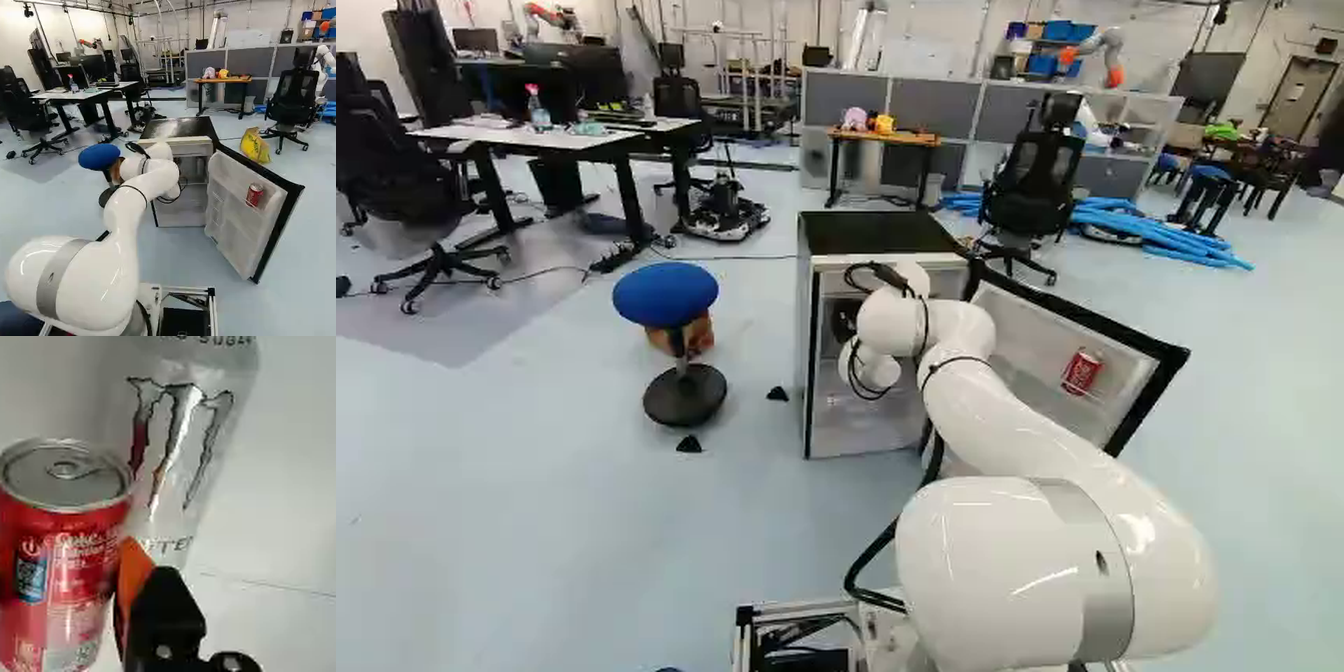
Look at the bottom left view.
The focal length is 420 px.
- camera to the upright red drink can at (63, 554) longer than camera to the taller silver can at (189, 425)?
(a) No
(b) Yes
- (a) No
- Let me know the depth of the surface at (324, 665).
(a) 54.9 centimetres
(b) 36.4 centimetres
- (b) 36.4 centimetres
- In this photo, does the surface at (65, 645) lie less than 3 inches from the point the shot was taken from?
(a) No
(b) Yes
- (a) No
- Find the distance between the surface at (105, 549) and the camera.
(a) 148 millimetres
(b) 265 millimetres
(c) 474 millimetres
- (a) 148 millimetres
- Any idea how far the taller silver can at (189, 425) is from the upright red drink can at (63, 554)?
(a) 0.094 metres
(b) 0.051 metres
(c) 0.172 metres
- (a) 0.094 metres
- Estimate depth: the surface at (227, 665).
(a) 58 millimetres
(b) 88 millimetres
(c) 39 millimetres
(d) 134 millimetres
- (d) 134 millimetres
